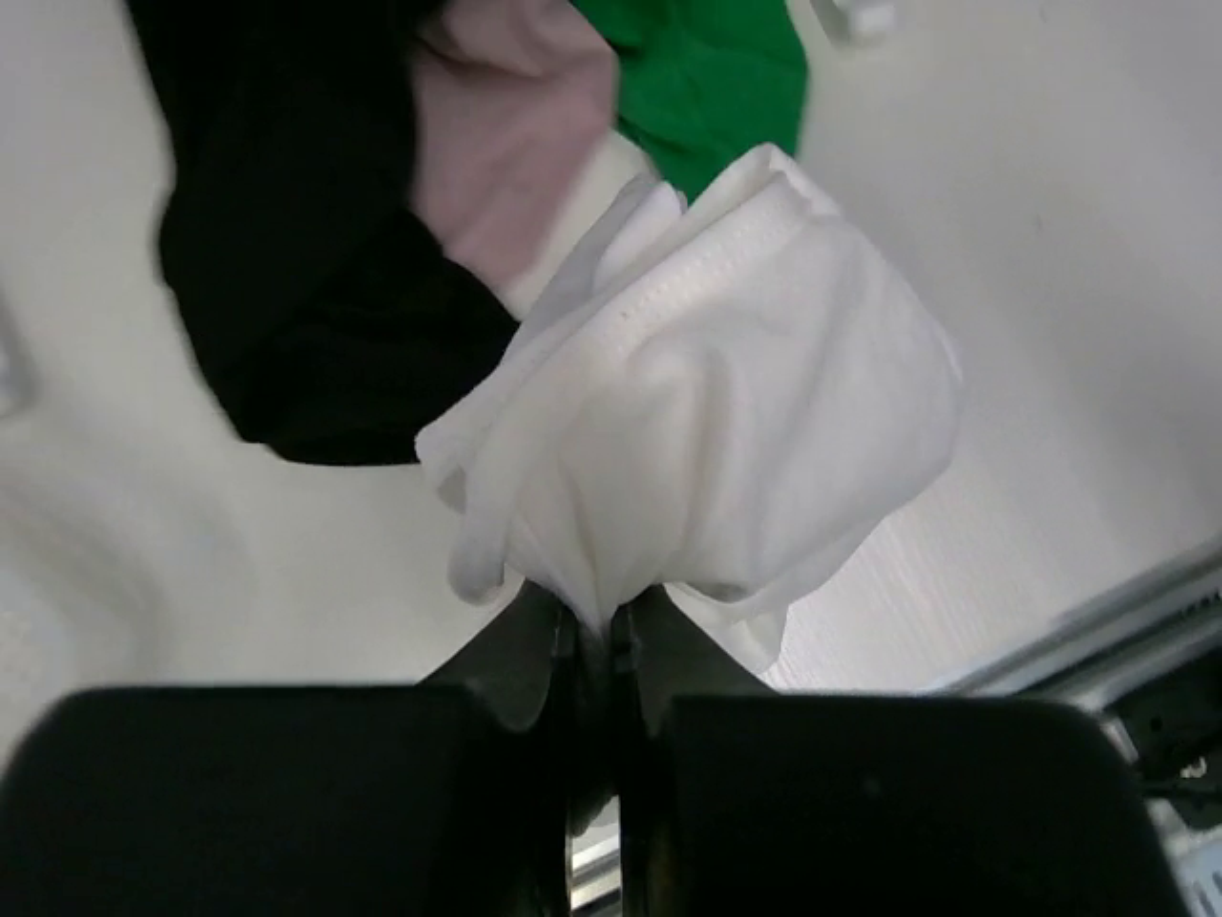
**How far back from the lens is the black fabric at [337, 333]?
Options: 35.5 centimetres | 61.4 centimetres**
35.5 centimetres

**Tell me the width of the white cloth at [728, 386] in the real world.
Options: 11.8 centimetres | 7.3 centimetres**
7.3 centimetres

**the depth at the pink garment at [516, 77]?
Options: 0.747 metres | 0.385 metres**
0.385 metres

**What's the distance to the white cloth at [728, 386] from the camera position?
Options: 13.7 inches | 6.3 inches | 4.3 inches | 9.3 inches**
4.3 inches

